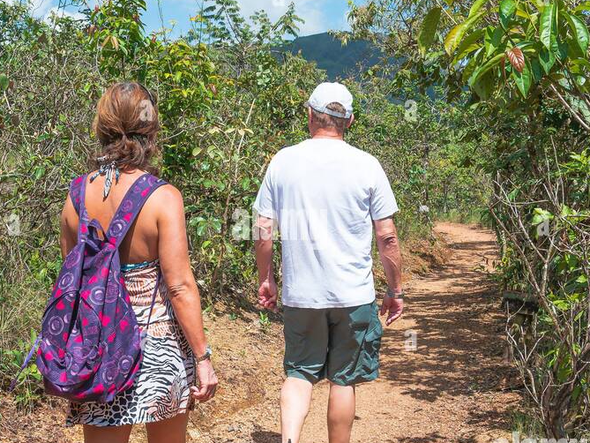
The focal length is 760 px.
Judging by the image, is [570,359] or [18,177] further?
[18,177]

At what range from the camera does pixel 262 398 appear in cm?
518

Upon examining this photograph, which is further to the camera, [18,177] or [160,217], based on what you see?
[18,177]

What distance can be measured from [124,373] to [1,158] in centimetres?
308

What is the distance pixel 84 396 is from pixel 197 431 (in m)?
2.22

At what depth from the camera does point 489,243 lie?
43.3ft

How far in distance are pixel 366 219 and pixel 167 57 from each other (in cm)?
272

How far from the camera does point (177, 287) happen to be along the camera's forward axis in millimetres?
2554

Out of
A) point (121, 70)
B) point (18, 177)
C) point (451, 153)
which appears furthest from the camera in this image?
point (451, 153)

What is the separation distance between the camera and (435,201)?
14.3m

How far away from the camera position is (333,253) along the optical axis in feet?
11.5

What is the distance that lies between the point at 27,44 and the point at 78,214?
4.05 m

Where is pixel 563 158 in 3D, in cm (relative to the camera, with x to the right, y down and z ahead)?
(170, -39, 490)

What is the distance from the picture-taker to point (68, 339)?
2.42 m

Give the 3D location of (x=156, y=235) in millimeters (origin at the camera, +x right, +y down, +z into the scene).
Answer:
(-463, 47, 2542)

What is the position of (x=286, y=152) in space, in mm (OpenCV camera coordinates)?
(-43, -323, 3624)

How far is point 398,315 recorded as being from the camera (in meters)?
3.69

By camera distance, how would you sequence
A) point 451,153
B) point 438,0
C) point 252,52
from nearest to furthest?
point 438,0 → point 252,52 → point 451,153

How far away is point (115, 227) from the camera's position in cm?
251

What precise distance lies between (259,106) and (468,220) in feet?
31.1

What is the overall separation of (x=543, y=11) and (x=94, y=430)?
6.27ft

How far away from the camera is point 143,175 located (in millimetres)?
2571

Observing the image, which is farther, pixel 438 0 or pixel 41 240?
pixel 41 240
